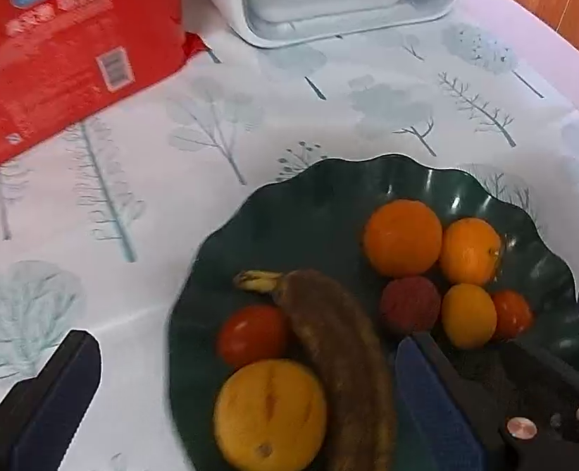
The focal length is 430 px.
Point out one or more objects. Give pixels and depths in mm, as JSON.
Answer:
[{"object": "dark green scalloped plate", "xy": [555, 308], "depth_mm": 225}, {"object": "tree-print table", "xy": [105, 196], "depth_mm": 290}]

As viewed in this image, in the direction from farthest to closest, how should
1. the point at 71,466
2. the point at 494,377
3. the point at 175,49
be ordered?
the point at 175,49 > the point at 71,466 > the point at 494,377

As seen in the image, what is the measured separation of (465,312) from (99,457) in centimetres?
21.5

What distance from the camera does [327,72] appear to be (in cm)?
35.4

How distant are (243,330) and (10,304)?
0.549 ft

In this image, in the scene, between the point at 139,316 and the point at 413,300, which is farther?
the point at 139,316

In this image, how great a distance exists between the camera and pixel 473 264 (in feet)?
0.75

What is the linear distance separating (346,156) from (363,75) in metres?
0.10

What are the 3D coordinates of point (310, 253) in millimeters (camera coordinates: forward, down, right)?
(258, 11, 12)

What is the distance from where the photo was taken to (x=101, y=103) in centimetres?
32.6

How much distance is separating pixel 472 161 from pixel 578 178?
0.10 m

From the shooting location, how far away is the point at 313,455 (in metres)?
0.18

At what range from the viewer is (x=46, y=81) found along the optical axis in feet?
0.89

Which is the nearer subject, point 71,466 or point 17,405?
point 17,405

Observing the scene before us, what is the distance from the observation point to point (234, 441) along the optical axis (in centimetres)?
17.3

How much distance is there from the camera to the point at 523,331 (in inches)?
8.65

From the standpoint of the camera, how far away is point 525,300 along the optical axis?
0.23 metres

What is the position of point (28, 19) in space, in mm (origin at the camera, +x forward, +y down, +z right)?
(220, -142, -168)
